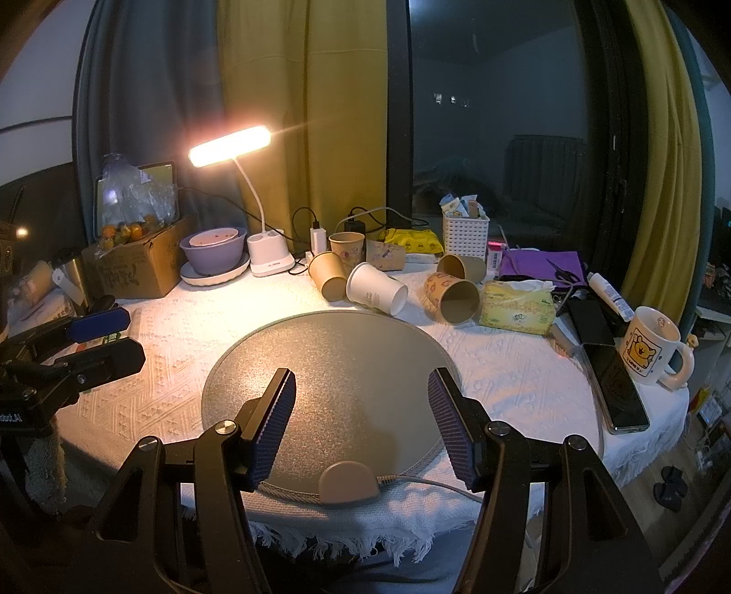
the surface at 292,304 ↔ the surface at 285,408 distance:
40.5 cm
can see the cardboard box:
true
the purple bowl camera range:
53.9 cm
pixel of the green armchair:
not in frame
